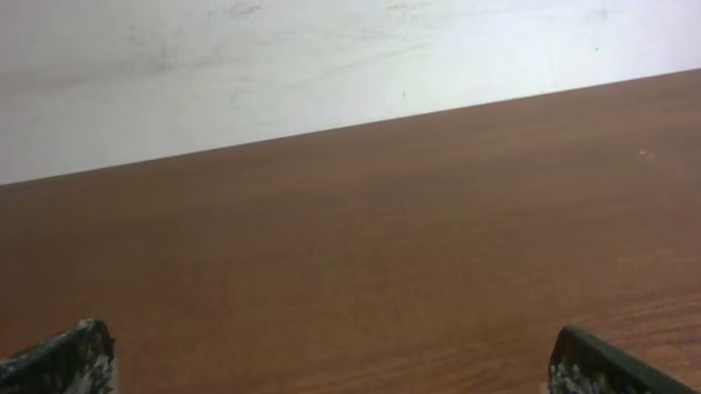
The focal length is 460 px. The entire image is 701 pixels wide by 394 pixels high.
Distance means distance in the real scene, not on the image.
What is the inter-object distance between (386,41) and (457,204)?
25.6 centimetres

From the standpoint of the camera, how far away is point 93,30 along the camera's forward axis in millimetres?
534

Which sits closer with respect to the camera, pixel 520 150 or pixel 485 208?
pixel 485 208

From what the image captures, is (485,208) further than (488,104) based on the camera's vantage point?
No

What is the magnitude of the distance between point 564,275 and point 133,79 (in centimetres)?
53.3

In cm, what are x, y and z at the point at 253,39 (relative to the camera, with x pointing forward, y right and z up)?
(56.1, -12.2, 19.6)

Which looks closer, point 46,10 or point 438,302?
point 438,302

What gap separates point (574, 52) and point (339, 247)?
17.50 inches

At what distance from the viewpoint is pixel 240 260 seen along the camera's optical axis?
408 mm

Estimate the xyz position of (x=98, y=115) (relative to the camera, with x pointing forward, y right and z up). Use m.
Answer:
(0.587, -0.332, 0.107)

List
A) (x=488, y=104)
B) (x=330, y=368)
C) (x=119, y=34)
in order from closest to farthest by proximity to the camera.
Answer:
(x=330, y=368) → (x=119, y=34) → (x=488, y=104)

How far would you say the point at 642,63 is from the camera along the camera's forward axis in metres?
0.63

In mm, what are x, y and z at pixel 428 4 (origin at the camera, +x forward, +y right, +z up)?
(562, 97, 239)

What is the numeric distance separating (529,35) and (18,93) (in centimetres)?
66.2

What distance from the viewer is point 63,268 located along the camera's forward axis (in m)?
0.43

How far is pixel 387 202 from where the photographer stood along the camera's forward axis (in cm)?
45.6

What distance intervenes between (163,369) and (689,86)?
0.69 m

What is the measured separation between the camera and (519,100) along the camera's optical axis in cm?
62.9

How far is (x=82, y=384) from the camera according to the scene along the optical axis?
82 millimetres

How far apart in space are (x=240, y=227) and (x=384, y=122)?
26.7cm

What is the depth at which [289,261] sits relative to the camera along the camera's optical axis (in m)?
0.40

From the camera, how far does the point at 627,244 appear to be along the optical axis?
0.36m

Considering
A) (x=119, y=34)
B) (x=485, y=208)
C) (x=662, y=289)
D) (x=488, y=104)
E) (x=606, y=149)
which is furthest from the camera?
(x=488, y=104)
